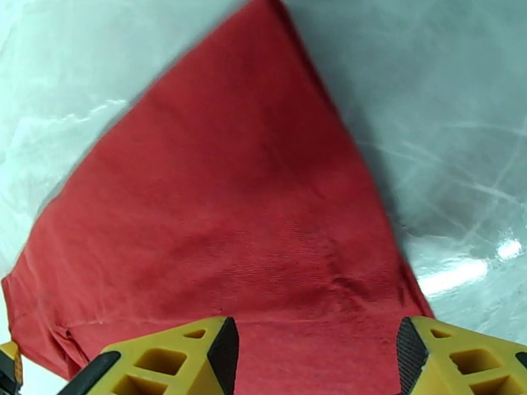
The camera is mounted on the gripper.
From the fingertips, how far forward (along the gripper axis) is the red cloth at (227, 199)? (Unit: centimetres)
5.3 cm
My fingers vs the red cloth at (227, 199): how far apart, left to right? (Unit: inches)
1.4 in left
